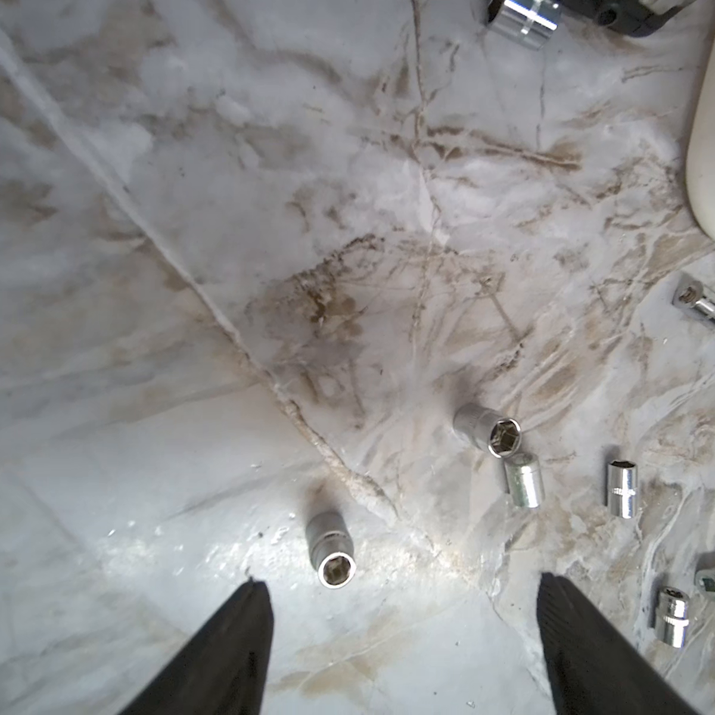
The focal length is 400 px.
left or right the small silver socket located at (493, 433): Right.
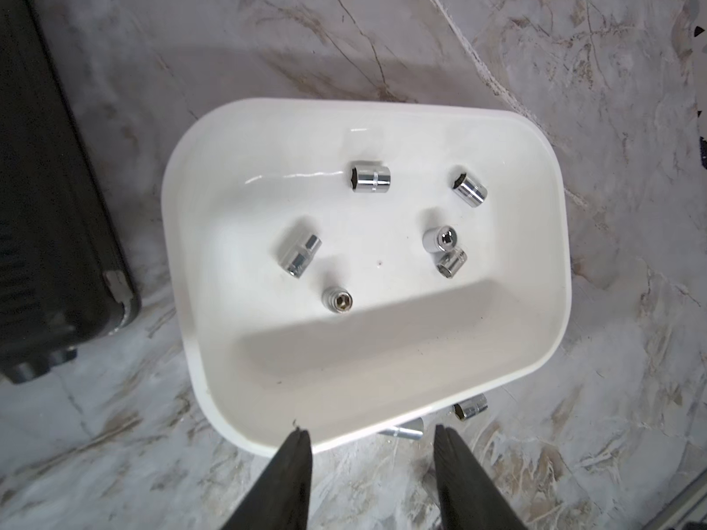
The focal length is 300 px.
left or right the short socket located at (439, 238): Right.
